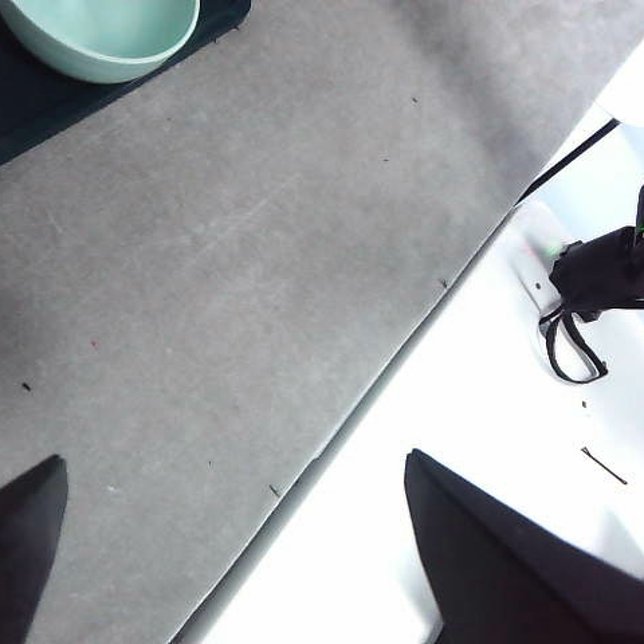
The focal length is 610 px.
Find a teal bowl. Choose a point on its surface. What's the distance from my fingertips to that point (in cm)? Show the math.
Where the fingertips would meet: at (243, 469), depth ≈ 12.3 cm
Teal bowl: at (116, 39), depth ≈ 39.3 cm
Ahead = object depth - fingertip depth = 39.3 - 12.3 = 27.0 cm
Right of the fingertips ≈ -7.9 cm
Down from the fingertips ≈ -21.2 cm
Total distance = √(ahead² + right² + down²) = √(27.0² + (-7.9)² + (-21.2)²) = 35.2 cm
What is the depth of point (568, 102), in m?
0.607
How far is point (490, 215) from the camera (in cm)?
51.7
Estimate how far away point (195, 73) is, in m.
0.424
